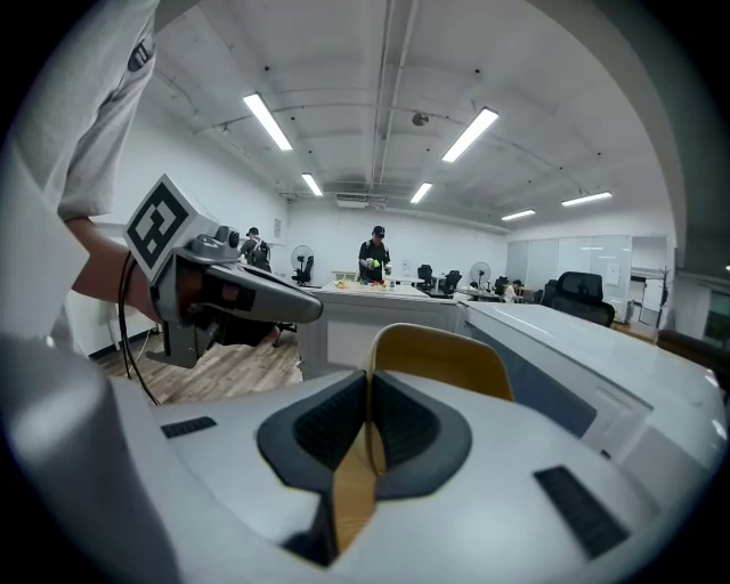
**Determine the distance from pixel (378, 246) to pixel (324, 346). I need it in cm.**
approximately 208.1 centimetres

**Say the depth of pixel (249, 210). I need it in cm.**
approximately 332.2 centimetres

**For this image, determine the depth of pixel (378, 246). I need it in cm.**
approximately 232.9 centimetres

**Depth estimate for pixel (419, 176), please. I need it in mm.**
approximately 4175 millimetres

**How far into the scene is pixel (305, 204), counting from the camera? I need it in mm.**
approximately 5065 millimetres

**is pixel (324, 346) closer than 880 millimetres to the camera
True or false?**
true

